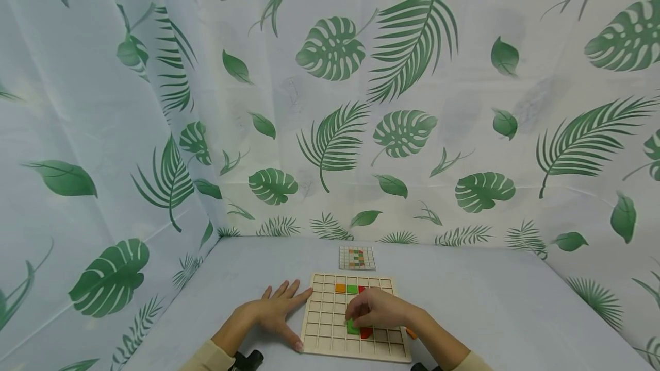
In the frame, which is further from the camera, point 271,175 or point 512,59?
point 271,175

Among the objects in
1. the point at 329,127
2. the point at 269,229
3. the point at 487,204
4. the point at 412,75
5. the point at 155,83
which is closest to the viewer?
the point at 155,83

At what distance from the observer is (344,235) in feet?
2.746

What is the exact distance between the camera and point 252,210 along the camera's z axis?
2.625ft

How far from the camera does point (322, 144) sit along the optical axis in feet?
2.198

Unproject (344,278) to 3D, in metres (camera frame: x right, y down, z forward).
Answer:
(0.066, 0.280, 0.678)

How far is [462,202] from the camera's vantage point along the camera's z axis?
698 millimetres

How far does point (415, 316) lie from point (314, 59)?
2.004 ft

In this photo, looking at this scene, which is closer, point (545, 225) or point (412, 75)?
point (412, 75)

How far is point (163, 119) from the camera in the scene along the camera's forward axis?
0.440 metres

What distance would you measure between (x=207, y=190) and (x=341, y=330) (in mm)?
512

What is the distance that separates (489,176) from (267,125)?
59.5 cm

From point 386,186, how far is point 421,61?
34.1 centimetres

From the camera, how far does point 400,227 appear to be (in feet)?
2.585

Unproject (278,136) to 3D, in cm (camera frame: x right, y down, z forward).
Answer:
(-11.1, -14.7, 67.2)

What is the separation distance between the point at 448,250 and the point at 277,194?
1.864 ft

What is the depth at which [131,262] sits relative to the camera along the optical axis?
0.442 meters

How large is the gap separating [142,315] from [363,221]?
59.6 cm

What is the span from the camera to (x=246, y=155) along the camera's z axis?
700mm

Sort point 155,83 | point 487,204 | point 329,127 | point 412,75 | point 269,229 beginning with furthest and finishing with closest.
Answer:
point 269,229
point 487,204
point 329,127
point 412,75
point 155,83

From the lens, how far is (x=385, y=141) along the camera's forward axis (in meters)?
0.627

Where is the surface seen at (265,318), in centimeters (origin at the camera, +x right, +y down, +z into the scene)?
(-10.8, 29.4, 49.5)

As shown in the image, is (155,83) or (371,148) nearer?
(155,83)
